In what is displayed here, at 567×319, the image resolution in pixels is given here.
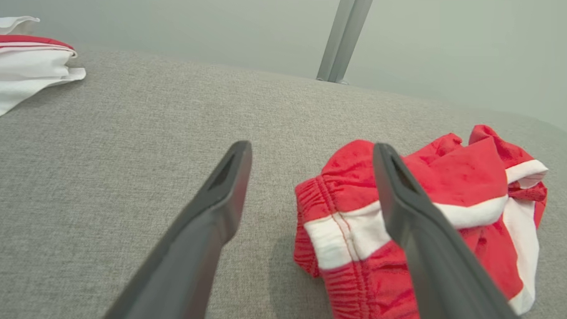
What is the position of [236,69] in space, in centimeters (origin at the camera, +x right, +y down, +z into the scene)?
(-6.0, -11.7, 38.9)

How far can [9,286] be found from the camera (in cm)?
14.9

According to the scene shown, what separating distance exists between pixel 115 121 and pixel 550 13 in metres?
0.960

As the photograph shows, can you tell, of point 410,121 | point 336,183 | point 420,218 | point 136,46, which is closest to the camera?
point 420,218

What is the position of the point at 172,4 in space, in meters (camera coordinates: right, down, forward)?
(-0.219, -0.305, 0.581)

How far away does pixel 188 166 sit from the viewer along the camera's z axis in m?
0.228

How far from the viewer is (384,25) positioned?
66.5cm

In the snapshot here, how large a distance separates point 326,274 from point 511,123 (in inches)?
19.98

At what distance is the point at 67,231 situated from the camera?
0.570ft

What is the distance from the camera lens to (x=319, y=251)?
0.418 ft

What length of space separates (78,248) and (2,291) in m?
0.035

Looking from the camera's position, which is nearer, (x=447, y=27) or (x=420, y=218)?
(x=420, y=218)

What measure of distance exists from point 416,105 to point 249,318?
37.7 centimetres

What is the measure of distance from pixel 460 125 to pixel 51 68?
0.462 meters

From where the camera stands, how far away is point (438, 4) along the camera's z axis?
0.642m

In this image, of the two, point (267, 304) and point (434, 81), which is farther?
point (434, 81)

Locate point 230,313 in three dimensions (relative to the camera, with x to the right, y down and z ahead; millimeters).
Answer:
(-27, 79, 163)

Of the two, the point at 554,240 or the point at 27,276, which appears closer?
the point at 27,276

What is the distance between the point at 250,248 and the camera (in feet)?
0.624

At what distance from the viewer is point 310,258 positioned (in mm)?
173

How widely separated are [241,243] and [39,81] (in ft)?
0.681

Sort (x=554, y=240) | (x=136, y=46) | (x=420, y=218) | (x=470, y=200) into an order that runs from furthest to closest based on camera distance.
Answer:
(x=136, y=46)
(x=554, y=240)
(x=470, y=200)
(x=420, y=218)

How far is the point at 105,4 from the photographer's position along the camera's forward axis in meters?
0.567
